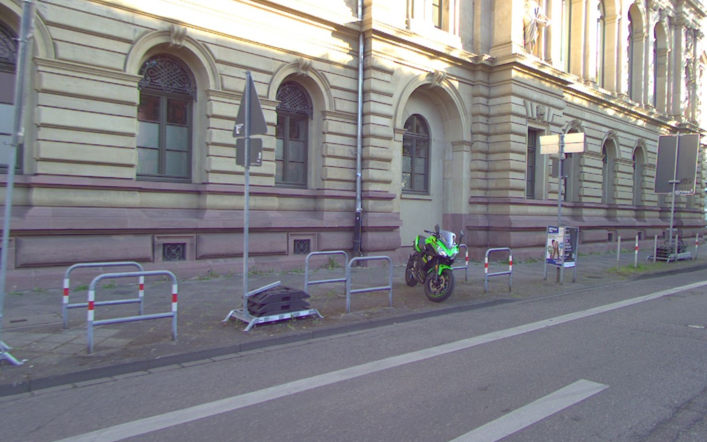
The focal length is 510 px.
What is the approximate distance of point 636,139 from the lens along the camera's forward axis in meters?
21.8

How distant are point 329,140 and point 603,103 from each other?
12.9 m

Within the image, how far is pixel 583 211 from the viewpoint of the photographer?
18.9 metres

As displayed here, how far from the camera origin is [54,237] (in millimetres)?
8195

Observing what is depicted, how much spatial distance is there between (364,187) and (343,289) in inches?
170

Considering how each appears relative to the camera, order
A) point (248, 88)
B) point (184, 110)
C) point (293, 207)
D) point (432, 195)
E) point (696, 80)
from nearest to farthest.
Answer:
point (248, 88)
point (184, 110)
point (293, 207)
point (432, 195)
point (696, 80)

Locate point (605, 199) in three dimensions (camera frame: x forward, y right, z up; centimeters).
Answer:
(2124, 1032, 83)

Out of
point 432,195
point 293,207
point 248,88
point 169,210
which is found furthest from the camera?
point 432,195

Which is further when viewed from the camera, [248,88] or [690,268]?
[690,268]

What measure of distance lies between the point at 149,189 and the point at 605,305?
331 inches

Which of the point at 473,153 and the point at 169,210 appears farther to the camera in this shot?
the point at 473,153

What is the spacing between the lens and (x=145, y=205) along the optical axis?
31.6 feet

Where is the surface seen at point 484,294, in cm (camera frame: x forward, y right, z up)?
(917, 232, -124)

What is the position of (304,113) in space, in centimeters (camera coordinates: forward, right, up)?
(1226, -118, 250)

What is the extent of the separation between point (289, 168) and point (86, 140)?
4.71 m

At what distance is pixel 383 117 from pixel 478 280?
457cm

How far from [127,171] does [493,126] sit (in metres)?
10.6

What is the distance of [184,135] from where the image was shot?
1070 cm

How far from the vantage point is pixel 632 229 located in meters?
21.4

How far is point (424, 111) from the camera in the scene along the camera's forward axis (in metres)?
14.9

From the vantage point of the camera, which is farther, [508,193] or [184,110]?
[508,193]

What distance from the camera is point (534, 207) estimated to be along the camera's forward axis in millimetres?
15781

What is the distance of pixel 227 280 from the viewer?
9201 millimetres
